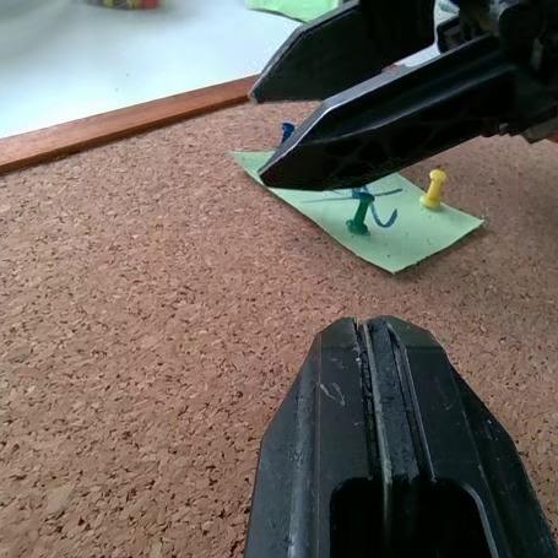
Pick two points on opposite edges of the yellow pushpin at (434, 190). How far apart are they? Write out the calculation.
True span ≈ 1.4 cm
Opposite edges: (427, 208), (442, 170)
Apparent span = √((442 − 427)² + (208 − 170)²) = 41 px
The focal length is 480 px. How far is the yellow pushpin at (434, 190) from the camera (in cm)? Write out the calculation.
Distance = focal length × true span / apparent span = 480 × 1.4 / 41 = 16.4 cm
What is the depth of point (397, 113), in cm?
12.4
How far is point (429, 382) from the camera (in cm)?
7.0
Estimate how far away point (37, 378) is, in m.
0.103
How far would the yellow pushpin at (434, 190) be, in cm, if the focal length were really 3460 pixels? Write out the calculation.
Distance = focal length × true span / apparent span = 3460 × 1.4 / 41 = 118.1 cm
